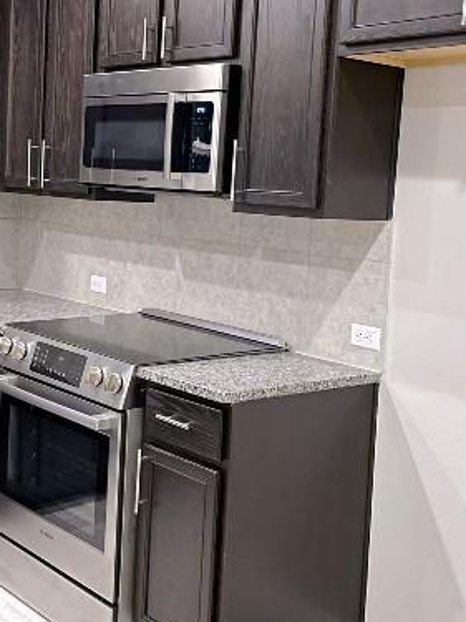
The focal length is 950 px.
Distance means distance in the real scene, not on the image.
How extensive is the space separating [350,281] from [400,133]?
20.2 inches

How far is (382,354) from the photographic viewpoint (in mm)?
3135

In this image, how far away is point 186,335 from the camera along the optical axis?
138 inches

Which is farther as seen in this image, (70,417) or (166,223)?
(166,223)

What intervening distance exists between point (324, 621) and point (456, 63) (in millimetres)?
1796

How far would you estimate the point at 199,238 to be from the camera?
371 centimetres

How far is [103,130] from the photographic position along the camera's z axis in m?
3.57

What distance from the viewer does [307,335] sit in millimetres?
3347

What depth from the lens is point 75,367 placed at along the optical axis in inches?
124

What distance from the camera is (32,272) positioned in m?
4.65

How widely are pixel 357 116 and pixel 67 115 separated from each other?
140 centimetres

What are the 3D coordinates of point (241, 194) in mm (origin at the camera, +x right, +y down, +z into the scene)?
(26, -378, 3089)

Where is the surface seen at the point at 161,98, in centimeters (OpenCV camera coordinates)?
(-25, -74, 327)

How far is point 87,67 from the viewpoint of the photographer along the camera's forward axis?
3.68m

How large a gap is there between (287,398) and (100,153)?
1298mm

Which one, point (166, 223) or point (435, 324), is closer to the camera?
point (435, 324)

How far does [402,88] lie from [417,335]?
78 centimetres

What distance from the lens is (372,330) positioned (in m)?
3.15

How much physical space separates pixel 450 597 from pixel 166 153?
66.7 inches

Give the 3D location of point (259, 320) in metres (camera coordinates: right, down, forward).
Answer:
(0.10, 0.03, 3.49)
